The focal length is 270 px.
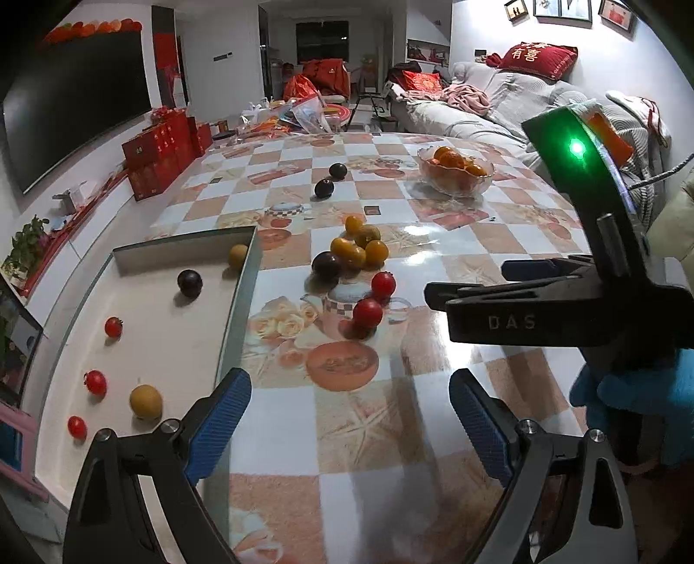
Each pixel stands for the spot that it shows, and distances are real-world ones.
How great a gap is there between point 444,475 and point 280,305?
185 mm

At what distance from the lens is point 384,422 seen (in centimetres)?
16.1

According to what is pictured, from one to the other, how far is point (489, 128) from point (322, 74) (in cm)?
183.3

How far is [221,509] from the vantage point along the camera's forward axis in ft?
0.347

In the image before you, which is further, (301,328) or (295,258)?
(295,258)

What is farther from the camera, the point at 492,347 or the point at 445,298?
the point at 492,347

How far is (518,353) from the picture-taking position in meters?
0.191

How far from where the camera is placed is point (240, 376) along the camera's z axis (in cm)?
10.5

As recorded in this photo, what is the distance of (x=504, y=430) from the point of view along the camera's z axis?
0.067 m

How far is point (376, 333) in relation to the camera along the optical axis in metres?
0.210

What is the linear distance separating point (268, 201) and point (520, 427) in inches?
14.87

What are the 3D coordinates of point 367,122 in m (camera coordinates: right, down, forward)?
(0.211, -2.075, 2.712)

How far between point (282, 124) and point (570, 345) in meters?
1.199

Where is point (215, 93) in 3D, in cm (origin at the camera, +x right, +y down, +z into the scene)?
(-226.4, -342.1, 311.9)

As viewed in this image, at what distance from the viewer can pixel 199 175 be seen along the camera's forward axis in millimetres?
447

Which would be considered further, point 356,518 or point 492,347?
point 492,347

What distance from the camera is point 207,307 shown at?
219 millimetres
